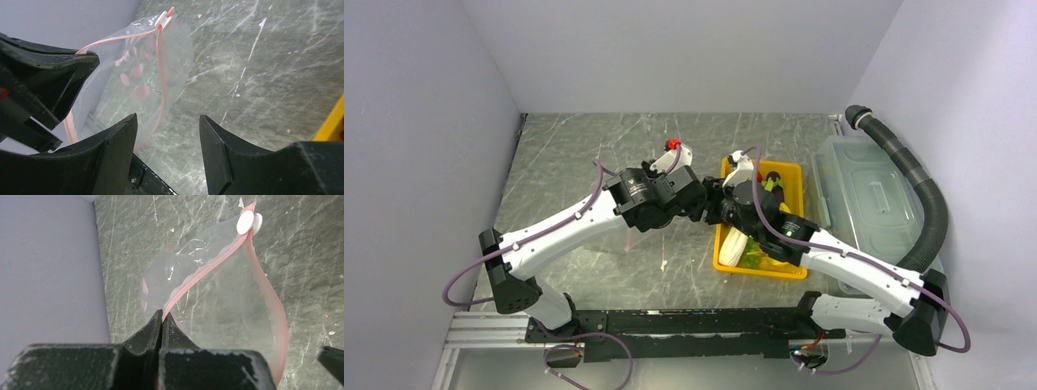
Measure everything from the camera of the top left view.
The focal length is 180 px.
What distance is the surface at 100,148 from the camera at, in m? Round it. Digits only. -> 0.08
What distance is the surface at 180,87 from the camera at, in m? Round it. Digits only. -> 0.45
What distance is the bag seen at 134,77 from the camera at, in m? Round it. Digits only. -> 0.60
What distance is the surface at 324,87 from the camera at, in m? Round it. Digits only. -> 0.28
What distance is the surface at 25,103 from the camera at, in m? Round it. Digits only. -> 0.10
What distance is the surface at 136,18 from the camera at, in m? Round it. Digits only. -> 0.69
